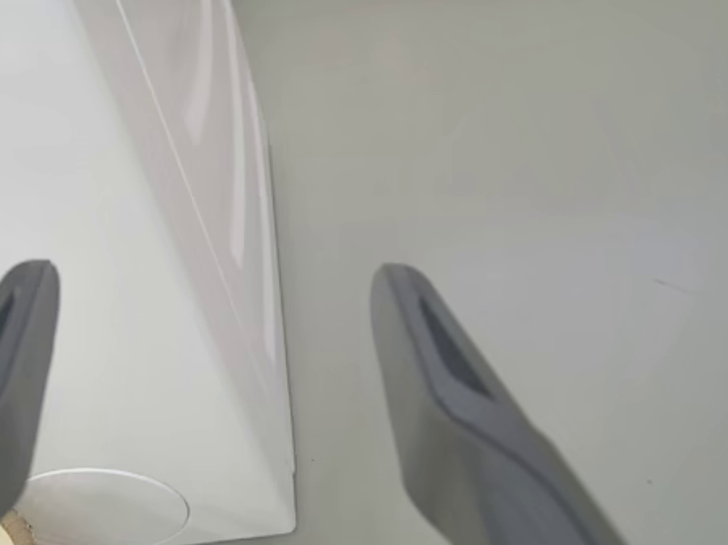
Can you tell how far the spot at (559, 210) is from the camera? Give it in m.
0.671 metres
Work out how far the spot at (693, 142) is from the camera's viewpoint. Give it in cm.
70.5 centimetres
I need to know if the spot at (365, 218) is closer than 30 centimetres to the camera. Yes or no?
no
